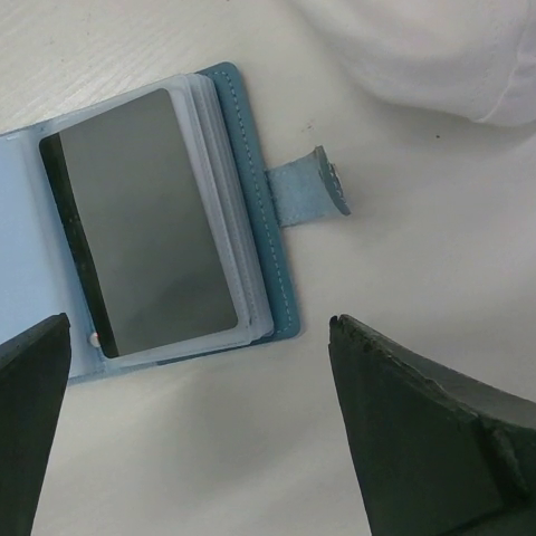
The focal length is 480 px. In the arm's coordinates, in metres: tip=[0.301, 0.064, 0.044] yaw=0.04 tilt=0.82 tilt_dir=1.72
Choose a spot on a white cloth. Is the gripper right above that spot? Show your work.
White cloth: pixel (503, 61)
Where the gripper would land: (205, 312)
Gap right in the image ≈ 0.084 m
Gap up in the image ≈ 0.074 m
Image right, in the arm's axes = (cos(yaw), sin(yaw)) = (cos(0.04), sin(0.04)) = (0.999, 0.040)
Image up, in the arm's axes = (-sin(yaw), cos(yaw)) = (-0.040, 0.999)
Move = gap right × image right + gap up × image up = 0.084 × (0.999, 0.040) + 0.074 × (-0.040, 0.999) = (0.081, 0.077) m
Target = tip + move = (0.301, 0.064) + (0.081, 0.077) = (0.382, 0.141) m
Length of the move = √(0.081² + 0.077²) = 0.112 m
Lined up (within 0.02 m)? 0.112 ≥ 0.02, so no
